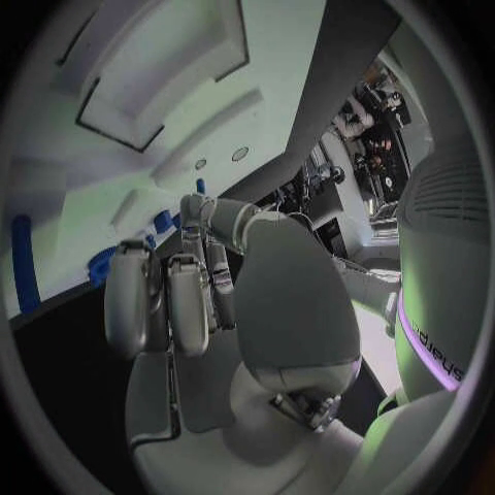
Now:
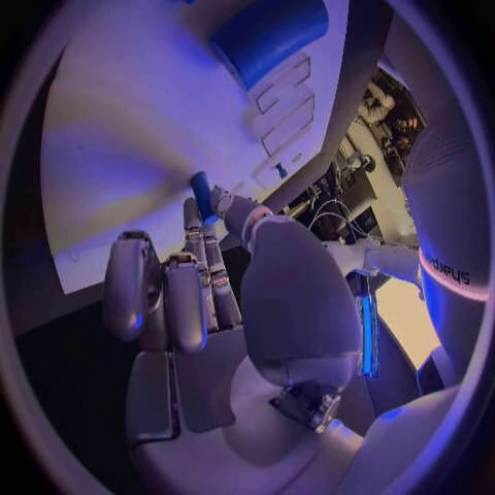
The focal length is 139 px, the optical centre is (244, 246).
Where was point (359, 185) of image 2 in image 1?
[327, 194]
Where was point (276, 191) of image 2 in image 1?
[221, 196]
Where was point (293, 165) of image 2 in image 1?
[238, 165]
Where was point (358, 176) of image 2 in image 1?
[326, 186]
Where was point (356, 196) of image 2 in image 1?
[322, 205]
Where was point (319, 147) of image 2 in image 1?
[282, 148]
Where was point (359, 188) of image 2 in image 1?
[326, 197]
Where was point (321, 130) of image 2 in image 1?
[285, 116]
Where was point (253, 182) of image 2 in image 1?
[160, 190]
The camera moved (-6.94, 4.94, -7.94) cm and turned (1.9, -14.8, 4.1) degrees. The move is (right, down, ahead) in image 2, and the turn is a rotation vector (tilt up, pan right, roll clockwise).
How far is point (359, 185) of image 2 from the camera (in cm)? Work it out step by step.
Same point in image 1: (327, 194)
Lens distortion: too large to triangulate
Depth by eye ≈ 115.6 cm
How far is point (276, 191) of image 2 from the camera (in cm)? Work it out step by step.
Same point in image 1: (221, 196)
Lens distortion: too large to triangulate
Depth by eye ≈ 36.8 cm
